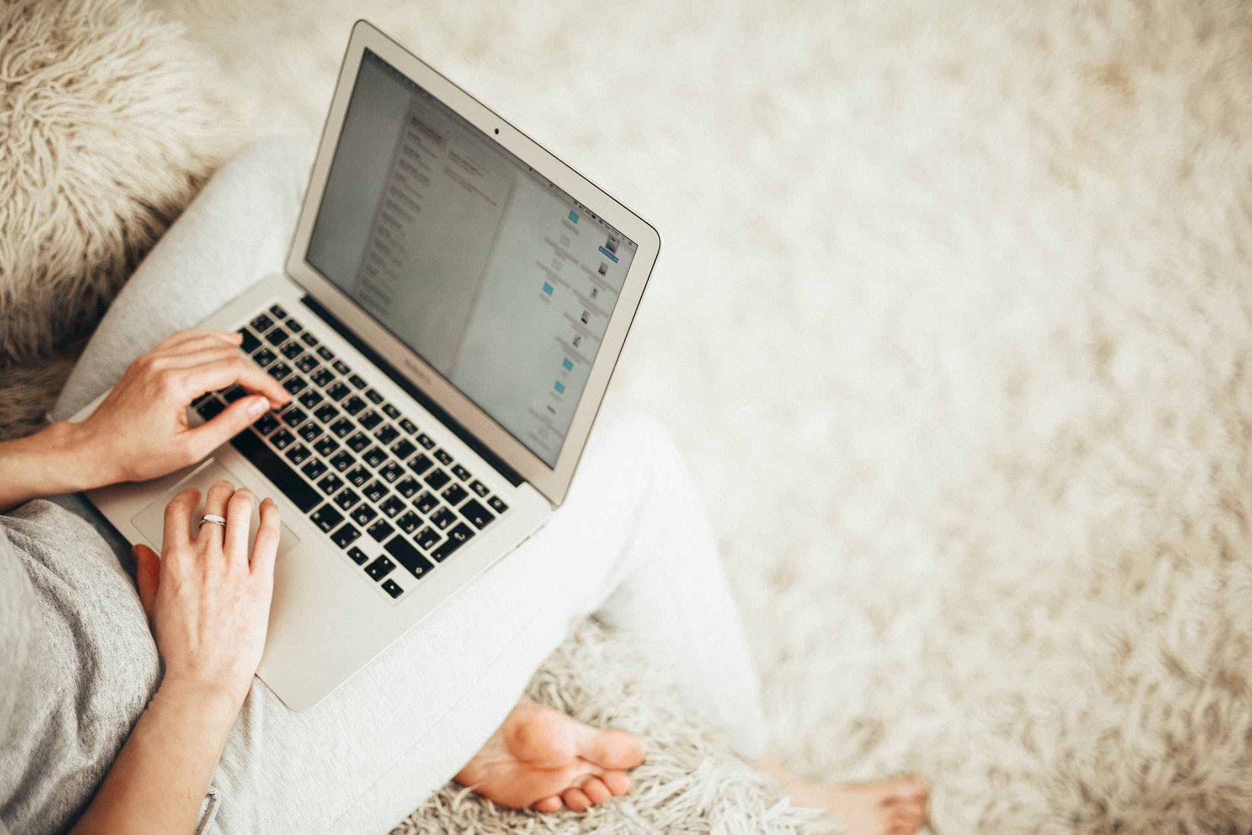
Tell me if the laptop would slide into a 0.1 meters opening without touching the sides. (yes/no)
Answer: No.
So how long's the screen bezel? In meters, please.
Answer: 0.355
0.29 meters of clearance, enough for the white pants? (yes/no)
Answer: No.
